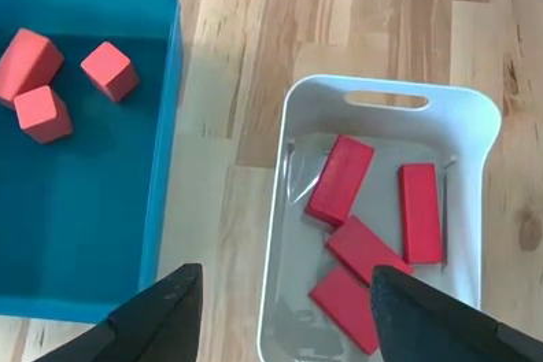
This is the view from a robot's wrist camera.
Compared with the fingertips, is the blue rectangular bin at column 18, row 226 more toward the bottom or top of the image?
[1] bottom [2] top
[2] top
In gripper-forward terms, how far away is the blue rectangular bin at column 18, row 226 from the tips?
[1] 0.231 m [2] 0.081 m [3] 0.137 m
[1] 0.231 m
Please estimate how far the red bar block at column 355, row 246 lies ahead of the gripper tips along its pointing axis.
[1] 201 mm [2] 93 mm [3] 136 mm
[1] 201 mm
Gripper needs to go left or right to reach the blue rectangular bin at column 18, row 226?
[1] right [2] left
[2] left
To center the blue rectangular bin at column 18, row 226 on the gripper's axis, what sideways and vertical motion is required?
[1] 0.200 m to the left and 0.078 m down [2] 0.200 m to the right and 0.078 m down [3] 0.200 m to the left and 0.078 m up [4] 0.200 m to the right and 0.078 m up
[1] 0.200 m to the left and 0.078 m down
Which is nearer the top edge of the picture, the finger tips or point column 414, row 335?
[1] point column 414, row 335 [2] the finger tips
[2] the finger tips
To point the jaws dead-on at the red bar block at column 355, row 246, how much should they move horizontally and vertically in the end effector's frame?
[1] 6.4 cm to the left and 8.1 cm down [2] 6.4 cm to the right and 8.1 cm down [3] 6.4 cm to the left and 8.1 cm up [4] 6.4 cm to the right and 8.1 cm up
[2] 6.4 cm to the right and 8.1 cm down
